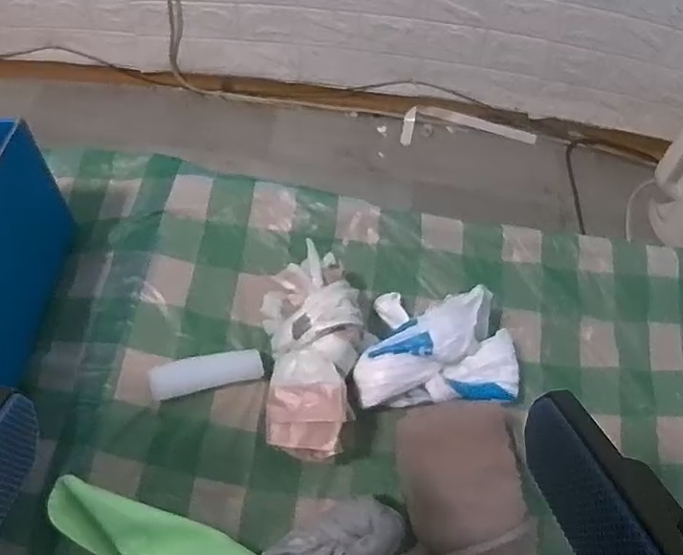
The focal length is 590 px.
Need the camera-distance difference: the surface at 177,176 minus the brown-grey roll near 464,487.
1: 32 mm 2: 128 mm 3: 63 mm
2
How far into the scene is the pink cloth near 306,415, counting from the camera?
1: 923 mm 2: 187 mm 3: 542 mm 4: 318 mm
4
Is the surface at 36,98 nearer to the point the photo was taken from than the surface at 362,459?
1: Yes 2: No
2
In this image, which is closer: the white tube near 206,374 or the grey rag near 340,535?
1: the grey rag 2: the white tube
1
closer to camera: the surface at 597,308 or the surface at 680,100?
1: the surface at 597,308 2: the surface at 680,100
1
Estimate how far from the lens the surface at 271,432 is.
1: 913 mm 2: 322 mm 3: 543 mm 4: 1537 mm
2
